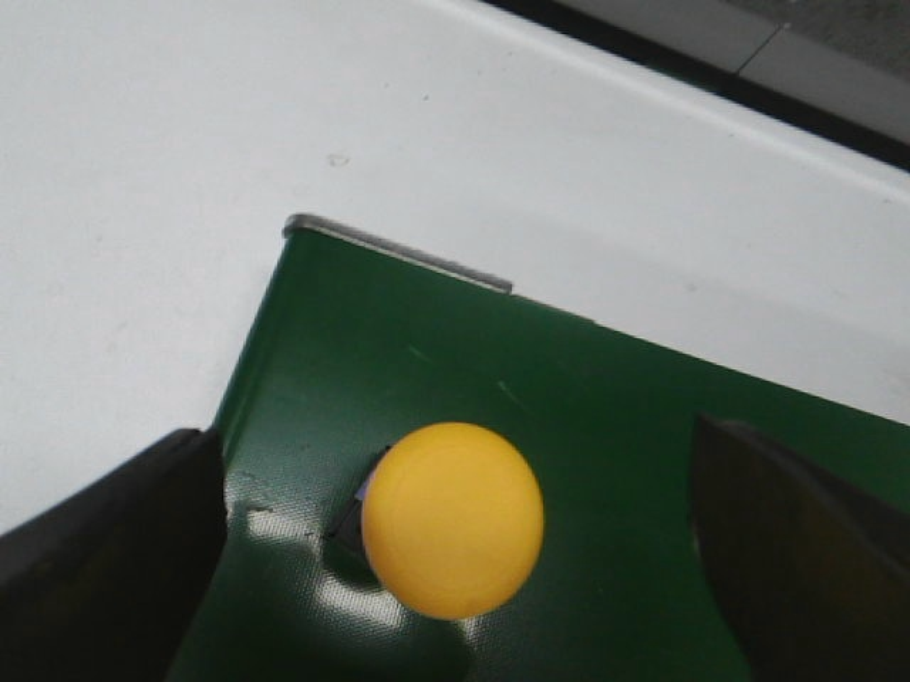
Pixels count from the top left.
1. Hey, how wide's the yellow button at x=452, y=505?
1.4 inches
